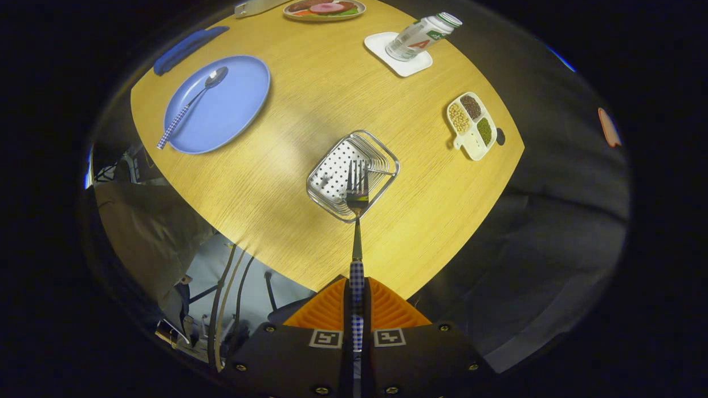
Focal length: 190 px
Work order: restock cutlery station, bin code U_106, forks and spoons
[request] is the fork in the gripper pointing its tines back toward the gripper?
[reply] No, the tines point away from the gripper, over the wire basket.
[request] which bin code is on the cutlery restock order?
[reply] U_106
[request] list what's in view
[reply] fork, metal basket, plate, spoon, can, white trays, divided dish with food, table, gripper
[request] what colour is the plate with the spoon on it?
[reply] The plate is blue.
[request] What's the camera depth reading for the wooden table near (309, 81) in metres?
[reply] around 0.245 m
